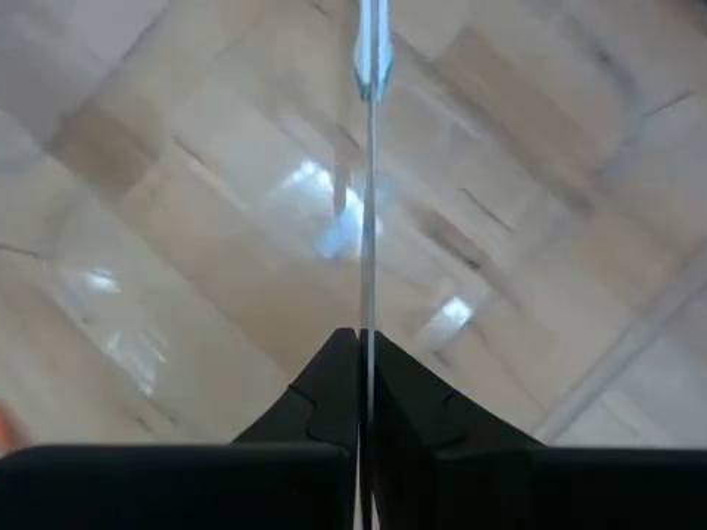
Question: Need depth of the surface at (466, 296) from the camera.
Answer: Its depth is about 19.1 centimeters.

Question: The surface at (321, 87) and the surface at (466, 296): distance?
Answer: Just about 10.1 centimeters.

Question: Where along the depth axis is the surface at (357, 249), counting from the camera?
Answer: That's 18.9 centimeters.

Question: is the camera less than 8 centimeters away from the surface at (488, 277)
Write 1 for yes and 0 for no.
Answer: 0

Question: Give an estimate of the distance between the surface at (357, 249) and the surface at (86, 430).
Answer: Estimated: 12.9 centimeters.

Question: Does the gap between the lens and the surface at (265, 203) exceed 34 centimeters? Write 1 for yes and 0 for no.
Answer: 0

